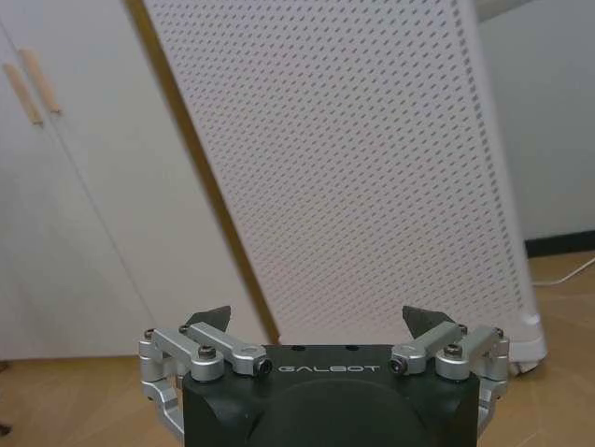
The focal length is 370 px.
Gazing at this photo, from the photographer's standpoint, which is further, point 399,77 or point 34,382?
point 34,382

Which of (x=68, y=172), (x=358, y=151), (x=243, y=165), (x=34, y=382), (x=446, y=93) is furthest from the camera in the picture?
(x=34, y=382)

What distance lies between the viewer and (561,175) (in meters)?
0.948

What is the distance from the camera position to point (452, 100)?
0.553 m

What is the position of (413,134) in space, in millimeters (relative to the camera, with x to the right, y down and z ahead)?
(185, -143, 591)

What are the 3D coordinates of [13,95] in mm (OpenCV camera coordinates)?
(-669, -301, 866)

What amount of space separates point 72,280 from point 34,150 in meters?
0.381

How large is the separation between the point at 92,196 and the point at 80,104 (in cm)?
22.5

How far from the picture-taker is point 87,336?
114.5 centimetres

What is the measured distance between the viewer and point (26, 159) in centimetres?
94.0

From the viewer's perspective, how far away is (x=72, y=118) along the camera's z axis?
83.8 centimetres

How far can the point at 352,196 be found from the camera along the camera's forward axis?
0.670 meters

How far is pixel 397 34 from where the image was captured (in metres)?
0.549

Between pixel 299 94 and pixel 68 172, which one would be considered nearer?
pixel 299 94

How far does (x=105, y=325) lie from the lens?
110.3cm

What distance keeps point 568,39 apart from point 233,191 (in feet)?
2.729

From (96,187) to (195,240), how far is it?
288 millimetres

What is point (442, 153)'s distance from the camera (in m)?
0.585

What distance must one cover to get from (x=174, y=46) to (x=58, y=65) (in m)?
0.303

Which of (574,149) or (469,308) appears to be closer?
(469,308)

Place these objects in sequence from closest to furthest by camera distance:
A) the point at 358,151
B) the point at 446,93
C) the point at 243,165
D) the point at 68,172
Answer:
the point at 446,93
the point at 358,151
the point at 243,165
the point at 68,172

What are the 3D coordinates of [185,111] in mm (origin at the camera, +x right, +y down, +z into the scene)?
(-236, -234, 775)

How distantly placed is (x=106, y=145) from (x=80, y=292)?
49.5 cm
